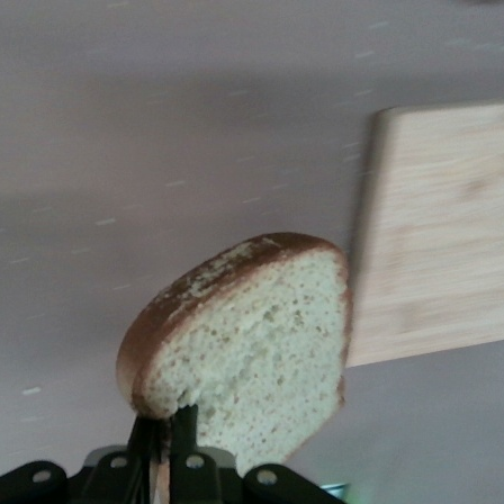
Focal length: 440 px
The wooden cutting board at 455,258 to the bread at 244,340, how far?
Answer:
28.9 cm
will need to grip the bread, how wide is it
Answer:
8.1 cm
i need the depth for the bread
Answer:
16.2 cm
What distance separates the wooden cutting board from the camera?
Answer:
36.7 cm
